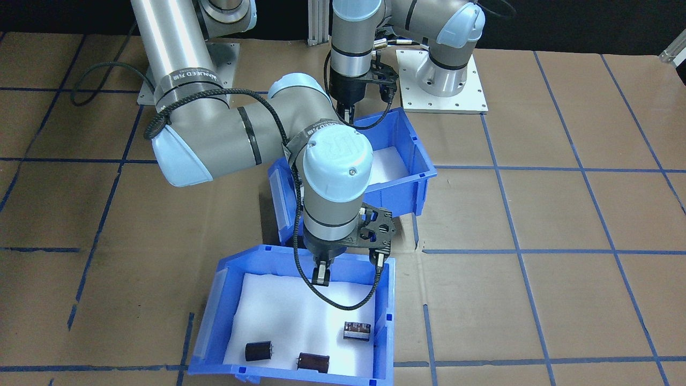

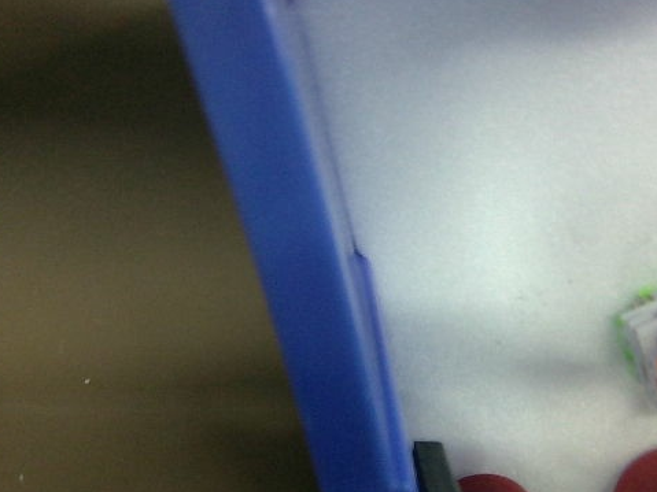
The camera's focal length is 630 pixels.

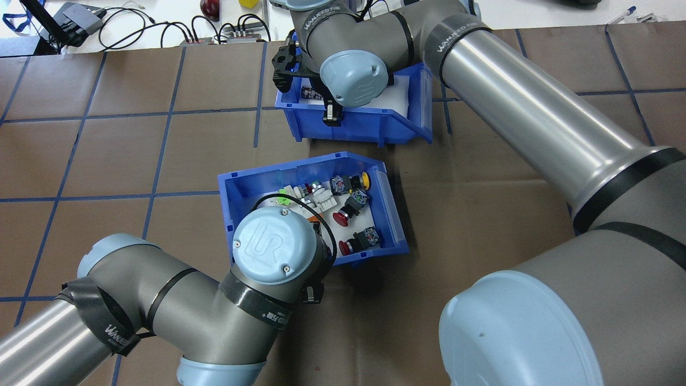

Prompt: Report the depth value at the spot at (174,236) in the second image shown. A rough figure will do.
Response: 7 inches

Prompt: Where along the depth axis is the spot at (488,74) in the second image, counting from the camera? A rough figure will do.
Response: 7 inches

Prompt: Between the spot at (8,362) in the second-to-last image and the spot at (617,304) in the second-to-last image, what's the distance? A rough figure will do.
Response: 7 inches

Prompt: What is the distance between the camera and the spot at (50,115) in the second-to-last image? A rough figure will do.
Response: 7 inches

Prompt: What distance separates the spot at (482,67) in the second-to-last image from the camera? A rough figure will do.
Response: 7 inches

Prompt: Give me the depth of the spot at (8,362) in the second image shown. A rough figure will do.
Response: 7 inches

